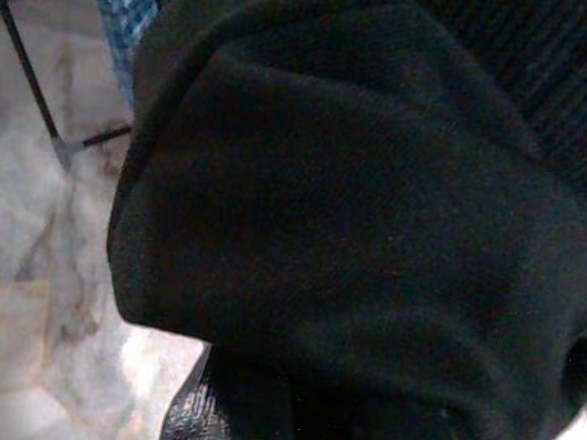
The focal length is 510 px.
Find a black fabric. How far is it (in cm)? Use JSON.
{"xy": [342, 210], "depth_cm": 6.0}
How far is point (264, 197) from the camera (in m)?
0.06
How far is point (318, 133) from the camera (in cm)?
6.0
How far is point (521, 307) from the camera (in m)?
0.06
